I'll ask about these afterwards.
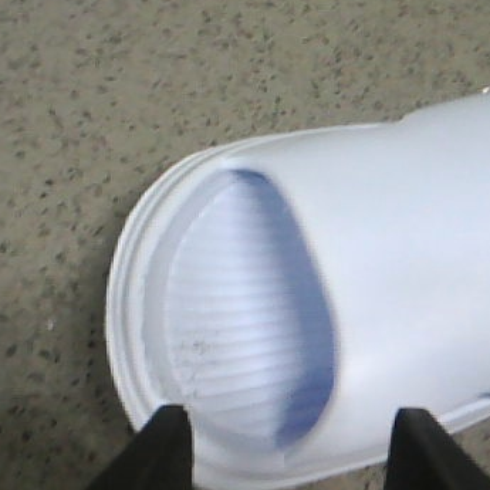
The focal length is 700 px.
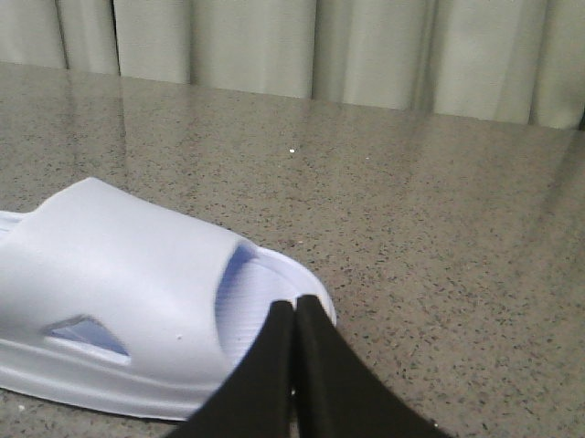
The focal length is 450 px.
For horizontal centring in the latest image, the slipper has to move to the right.
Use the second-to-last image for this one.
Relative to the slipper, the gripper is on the left.
